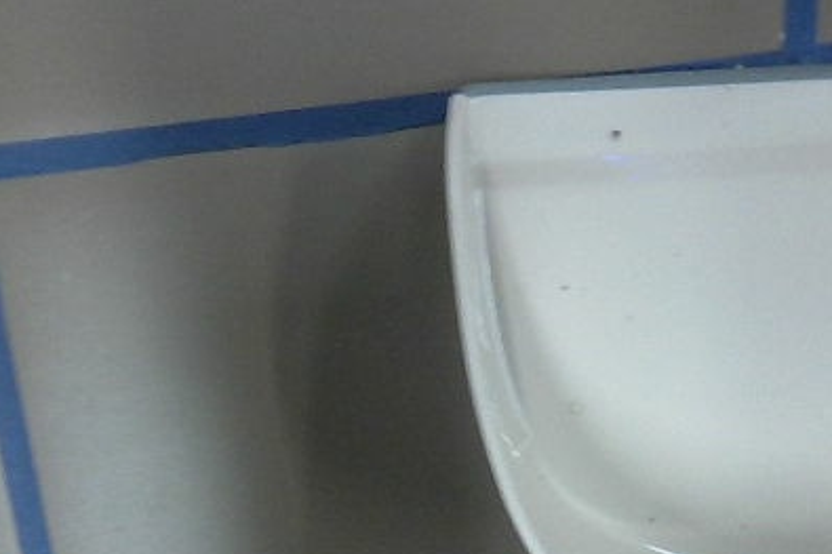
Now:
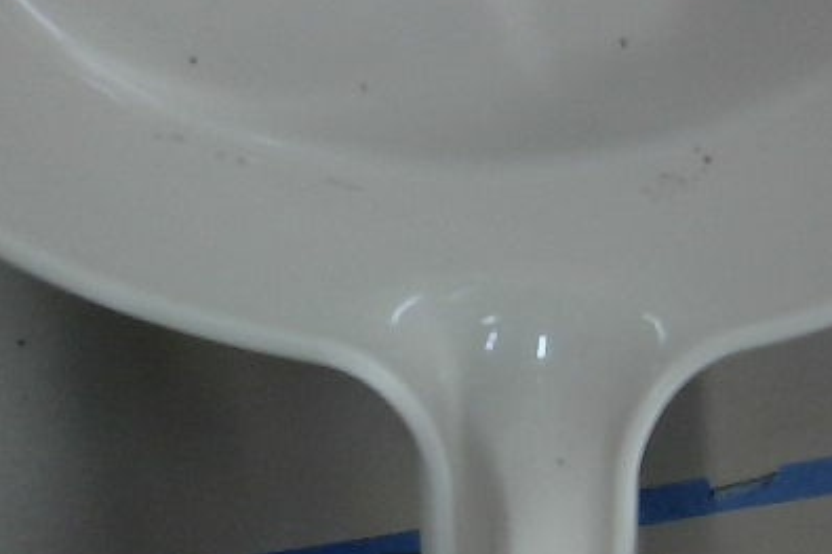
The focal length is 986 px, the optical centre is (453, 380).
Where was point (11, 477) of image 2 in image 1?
out of view
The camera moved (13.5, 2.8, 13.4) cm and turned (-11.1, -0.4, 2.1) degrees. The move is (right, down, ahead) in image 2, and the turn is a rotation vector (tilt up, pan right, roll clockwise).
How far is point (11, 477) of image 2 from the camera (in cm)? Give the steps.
Match in image 1: out of view, so can't triangulate
Estimated depth ≈ 21.4 cm
